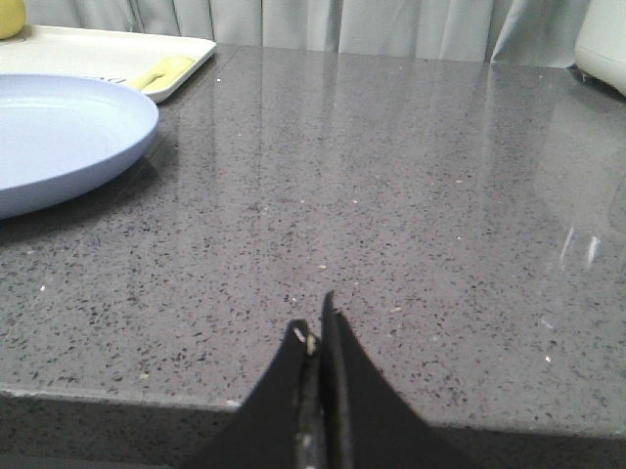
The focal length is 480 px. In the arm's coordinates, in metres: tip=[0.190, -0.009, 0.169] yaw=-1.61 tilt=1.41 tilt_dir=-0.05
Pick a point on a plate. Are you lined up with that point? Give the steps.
Plate: at (72, 131)
Where the gripper would land, going straight down: below the picture
Gap right in the picture ≈ -0.186 m
Gap up in the picture ≈ 0.275 m
Picture right, in the arm's axes = (cos(yaw), sin(yaw)) = (cos(-1.61), sin(-1.61)) = (-0.039, -0.999)
Picture up, in the arm's axes = (-sin(yaw), cos(yaw)) = (0.999, -0.039)
Move = gap right * picture right + gap up * picture up = -0.186 * (-0.039, -0.999) + 0.275 * (0.999, -0.039) = (0.282, 0.175) m
Goal = tip + move = (0.190, -0.009) + (0.282, 0.175) = (0.472, 0.166) m
Distance to move = sqrt(0.282^2 + 0.175^2) = 0.332 m
Lined up (within 0.02 m)? 0.332 >= 0.02, so no
